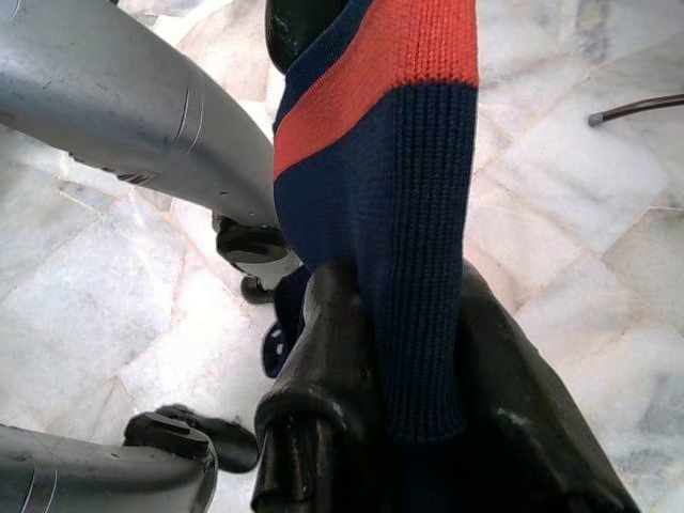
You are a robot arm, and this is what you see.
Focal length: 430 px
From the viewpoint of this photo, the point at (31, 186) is 34.9 inches away.
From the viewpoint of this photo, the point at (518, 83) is 38.3 inches away.
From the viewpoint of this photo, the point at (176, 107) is 10.1 inches away.
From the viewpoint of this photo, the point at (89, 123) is 8.9 inches away.
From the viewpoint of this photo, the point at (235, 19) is 40.9 inches away.
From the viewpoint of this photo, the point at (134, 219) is 33.6 inches away.
